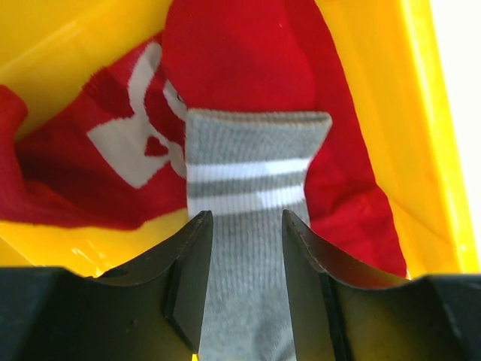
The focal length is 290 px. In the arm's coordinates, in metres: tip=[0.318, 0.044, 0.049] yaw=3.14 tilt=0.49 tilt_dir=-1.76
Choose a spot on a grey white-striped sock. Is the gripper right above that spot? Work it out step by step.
Grey white-striped sock: at (252, 188)
Going straight down, the gripper lands at: (245, 212)
Offset right in the image ≈ 0.004 m
Offset up in the image ≈ 0.013 m
Image right, in the arm's axes = (cos(yaw), sin(yaw)) = (cos(3.14), sin(3.14)) = (-1.000, 0.002)
Image up, in the arm's axes = (-sin(yaw), cos(yaw)) = (-0.002, -1.000)
Move = offset right × image right + offset up × image up = 0.004 × (-1.000, 0.002) + 0.013 × (-0.002, -1.000) = (-0.004, -0.013) m
Target = tip + move = (0.318, 0.044) + (-0.004, -0.013) = (0.314, 0.031) m
Length of the move = √((-0.004)² + (-0.013)²) = 0.014 m
Lined up (within 0.02 m)? 0.014 < 0.02, so yes
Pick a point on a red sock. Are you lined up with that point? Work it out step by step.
Red sock: at (240, 60)
Going straight down, the gripper lands at: (245, 212)
Offset right in the image ≈ -0.001 m
Offset up in the image ≈ 0.074 m
Image right, in the arm's axes = (cos(yaw), sin(yaw)) = (cos(3.14), sin(3.14)) = (-1.000, 0.002)
Image up, in the arm's axes = (-sin(yaw), cos(yaw)) = (-0.002, -1.000)
Move = offset right × image right + offset up × image up = -0.001 × (-1.000, 0.002) + 0.074 × (-0.002, -1.000) = (0.001, -0.074) m
Target = tip + move = (0.318, 0.044) + (0.001, -0.074) = (0.319, -0.030) m
Length of the move = √(0.001² + (-0.074)²) = 0.074 m
Lined up (within 0.02 m)? 0.074 ≥ 0.02, so no
